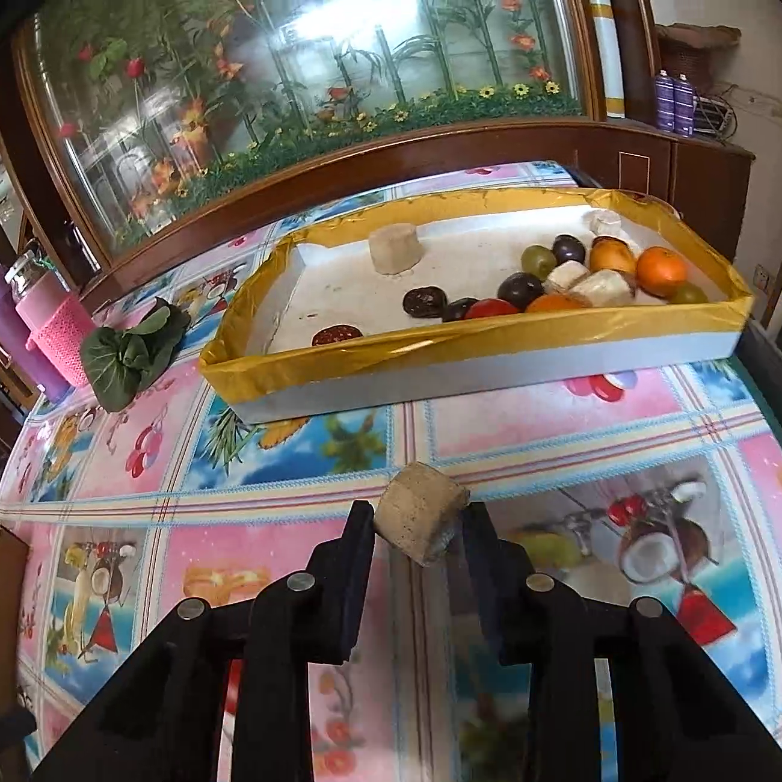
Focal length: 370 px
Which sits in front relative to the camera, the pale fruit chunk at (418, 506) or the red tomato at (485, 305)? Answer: Of the pale fruit chunk at (418, 506) and the red tomato at (485, 305), the lower depth value goes to the pale fruit chunk.
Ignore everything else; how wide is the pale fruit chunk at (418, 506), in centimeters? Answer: The true width of the pale fruit chunk at (418, 506) is 3 centimeters.
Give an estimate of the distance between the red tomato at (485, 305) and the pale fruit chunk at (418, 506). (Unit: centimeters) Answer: The red tomato at (485, 305) and the pale fruit chunk at (418, 506) are 11 centimeters apart.
